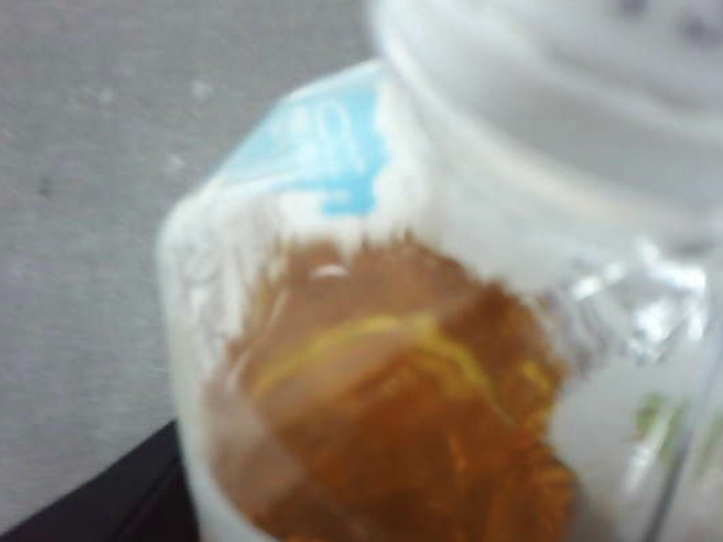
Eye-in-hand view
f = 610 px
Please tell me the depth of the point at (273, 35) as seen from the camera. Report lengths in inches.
roughly 19.2 in
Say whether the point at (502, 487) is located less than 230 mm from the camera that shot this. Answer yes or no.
yes
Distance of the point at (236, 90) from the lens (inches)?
roughly 17.7 in
